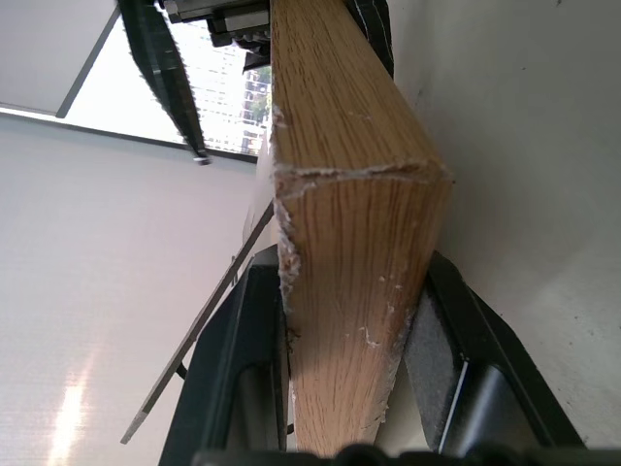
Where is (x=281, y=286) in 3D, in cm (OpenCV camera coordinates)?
(-0.5, 1.0, 7.1)

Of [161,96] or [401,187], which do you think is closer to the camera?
[401,187]

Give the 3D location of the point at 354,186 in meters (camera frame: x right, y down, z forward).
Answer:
(0.007, -0.008, 0.061)

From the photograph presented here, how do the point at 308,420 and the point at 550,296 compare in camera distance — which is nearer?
the point at 550,296

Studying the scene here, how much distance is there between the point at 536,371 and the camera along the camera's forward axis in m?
0.06

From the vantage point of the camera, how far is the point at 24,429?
67.2 centimetres

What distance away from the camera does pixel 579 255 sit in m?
0.08

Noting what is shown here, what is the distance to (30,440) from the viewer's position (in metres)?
0.66

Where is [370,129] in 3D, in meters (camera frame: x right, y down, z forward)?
(0.011, -0.019, 0.070)

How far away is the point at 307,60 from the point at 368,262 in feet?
0.18

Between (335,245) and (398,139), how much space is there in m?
0.02

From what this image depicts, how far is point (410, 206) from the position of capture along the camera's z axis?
6.4 cm

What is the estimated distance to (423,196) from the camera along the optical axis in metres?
0.06

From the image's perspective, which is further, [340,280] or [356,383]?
[356,383]

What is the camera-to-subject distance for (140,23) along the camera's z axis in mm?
128

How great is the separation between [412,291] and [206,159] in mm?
93

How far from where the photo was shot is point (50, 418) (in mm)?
690

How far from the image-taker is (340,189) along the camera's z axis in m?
0.06

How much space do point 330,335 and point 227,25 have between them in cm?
13.3

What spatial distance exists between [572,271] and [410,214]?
44mm

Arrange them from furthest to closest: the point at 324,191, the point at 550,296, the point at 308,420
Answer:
the point at 308,420, the point at 550,296, the point at 324,191

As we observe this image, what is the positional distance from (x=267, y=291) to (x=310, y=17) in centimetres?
9.1

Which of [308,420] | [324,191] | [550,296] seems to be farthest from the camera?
[308,420]
